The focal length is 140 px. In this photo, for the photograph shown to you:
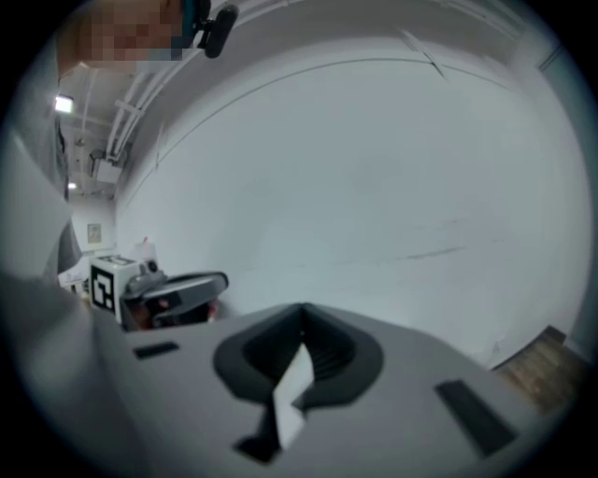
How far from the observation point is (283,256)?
631 millimetres

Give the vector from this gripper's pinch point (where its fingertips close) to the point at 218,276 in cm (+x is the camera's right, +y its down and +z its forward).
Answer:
(-9.5, -0.3, 4.9)

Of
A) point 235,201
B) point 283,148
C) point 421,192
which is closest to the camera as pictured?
point 421,192

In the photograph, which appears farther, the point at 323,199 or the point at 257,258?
the point at 257,258

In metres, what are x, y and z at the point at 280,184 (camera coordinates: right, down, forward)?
(-0.090, -0.234, 0.609)

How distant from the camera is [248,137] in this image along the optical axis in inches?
25.44

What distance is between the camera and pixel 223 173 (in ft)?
2.322

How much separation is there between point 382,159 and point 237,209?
2.325ft

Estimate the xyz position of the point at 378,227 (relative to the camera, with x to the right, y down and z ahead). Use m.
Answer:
(0.300, -0.034, 0.499)

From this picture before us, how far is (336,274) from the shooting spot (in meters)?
0.561

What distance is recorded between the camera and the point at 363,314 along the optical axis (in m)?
0.530

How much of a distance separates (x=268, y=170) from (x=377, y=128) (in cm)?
52.0

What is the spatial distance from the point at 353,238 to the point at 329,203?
0.553 ft

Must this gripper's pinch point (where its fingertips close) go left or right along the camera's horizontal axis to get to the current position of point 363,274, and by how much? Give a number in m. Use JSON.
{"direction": "right", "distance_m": 0.257}

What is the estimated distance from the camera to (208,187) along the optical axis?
0.750m

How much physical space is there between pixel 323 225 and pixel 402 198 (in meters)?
0.329

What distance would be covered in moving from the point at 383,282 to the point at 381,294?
5.3cm

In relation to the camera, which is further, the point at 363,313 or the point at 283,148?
the point at 283,148

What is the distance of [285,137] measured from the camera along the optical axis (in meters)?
0.587

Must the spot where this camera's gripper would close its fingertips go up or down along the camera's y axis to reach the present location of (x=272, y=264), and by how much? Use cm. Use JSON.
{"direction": "down", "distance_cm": 8.3}

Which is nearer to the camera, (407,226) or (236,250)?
(407,226)

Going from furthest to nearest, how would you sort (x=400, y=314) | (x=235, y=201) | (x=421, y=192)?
1. (x=235, y=201)
2. (x=400, y=314)
3. (x=421, y=192)

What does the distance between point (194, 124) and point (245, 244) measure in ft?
3.665

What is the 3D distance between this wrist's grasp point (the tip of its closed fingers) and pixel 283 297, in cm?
59.6

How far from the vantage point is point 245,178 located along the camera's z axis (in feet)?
2.180

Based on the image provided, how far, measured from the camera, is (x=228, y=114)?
68.4 centimetres

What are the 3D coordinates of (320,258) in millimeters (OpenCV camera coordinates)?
(81, 93, 580)
